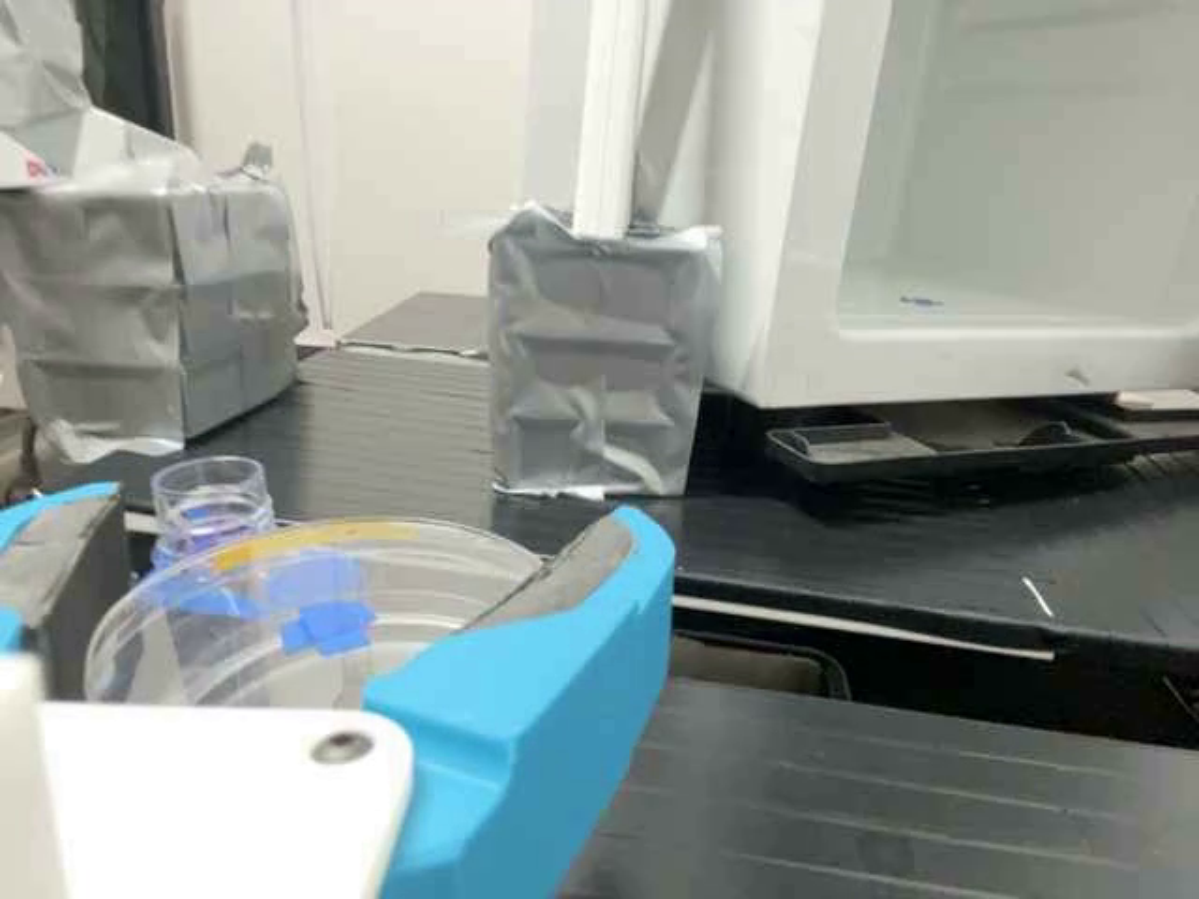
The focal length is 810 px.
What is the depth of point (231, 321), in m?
0.400
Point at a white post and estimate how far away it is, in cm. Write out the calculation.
Location: (602, 111)
Endpoints: (584, 116), (638, 121)
Apparent size = sqrt((638 - 584)**2 + (121 - 116)**2) = 54 px
True size ~ 2.1 cm
Depth = focal length * true size / apparent size = 810 * 2.1 / 54 = 31.5 cm
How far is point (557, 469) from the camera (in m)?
0.360
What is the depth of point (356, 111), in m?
1.182
